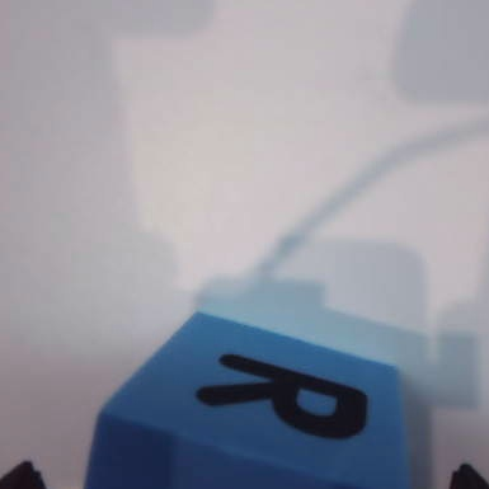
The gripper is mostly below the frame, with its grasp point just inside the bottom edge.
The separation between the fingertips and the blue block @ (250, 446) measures 9 mm.
